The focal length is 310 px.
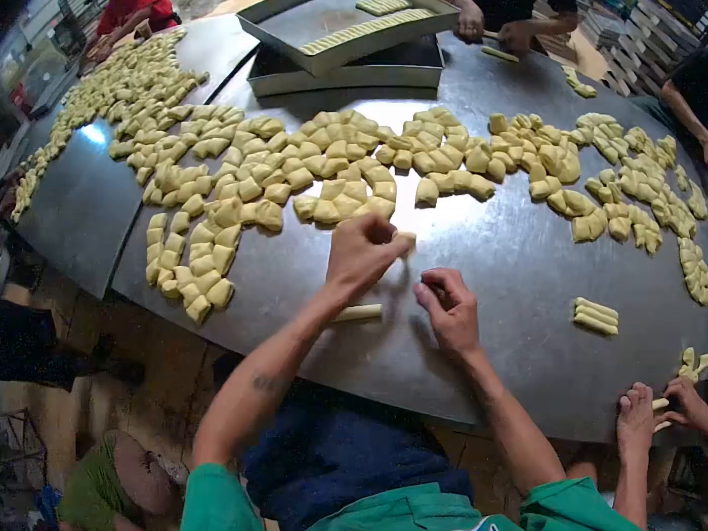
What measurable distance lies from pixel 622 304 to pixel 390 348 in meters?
0.43

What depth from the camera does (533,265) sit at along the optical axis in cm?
44.3

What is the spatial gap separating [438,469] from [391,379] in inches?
6.20

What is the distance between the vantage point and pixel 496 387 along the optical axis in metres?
0.34

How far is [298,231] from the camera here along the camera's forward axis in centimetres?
48.2

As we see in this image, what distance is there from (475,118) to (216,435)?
66.6 centimetres

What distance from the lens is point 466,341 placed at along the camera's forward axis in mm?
353

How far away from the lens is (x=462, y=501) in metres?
0.34

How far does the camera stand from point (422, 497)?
1.104 feet

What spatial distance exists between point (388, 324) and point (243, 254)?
0.828 ft

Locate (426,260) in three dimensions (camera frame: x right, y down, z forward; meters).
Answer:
(0.109, -0.008, 0.460)

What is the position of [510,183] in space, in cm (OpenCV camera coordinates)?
(27.0, -15.2, 49.1)

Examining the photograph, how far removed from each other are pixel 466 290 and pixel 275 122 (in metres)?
0.46

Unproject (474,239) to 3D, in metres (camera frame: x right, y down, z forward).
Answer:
(0.188, -0.043, 0.464)

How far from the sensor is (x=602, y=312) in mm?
384

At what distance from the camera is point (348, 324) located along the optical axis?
0.43 m

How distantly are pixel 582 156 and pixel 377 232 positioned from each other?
51.6cm

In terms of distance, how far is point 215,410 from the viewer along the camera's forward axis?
0.27m
